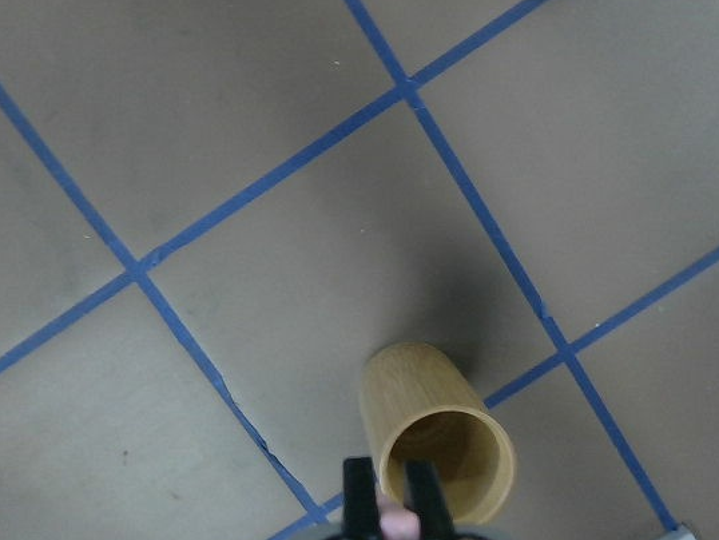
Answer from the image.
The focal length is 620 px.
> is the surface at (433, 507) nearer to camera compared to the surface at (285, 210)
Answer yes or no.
yes
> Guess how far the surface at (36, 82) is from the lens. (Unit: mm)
420 mm
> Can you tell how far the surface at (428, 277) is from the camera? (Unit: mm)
471 mm
